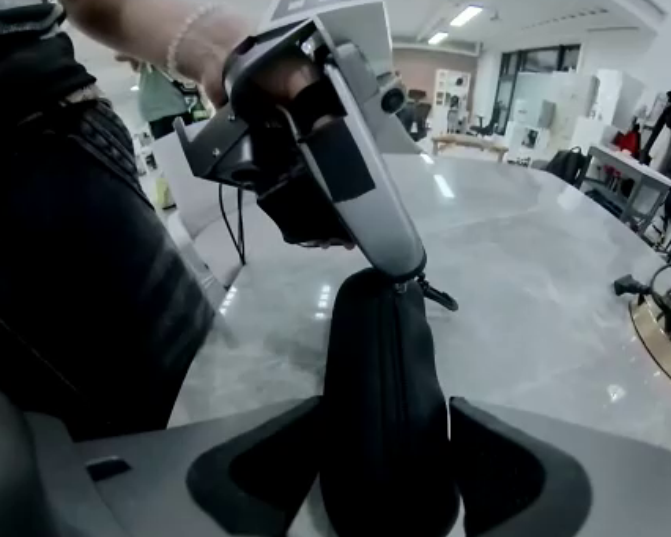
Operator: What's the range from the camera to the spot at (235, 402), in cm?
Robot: 14.8 cm
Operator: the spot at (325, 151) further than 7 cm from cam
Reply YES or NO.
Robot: YES
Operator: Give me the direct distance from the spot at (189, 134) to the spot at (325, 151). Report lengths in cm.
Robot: 10.6 cm
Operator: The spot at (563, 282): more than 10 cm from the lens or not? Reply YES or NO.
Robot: YES
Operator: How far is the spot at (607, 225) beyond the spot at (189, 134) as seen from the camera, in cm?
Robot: 12.6 cm
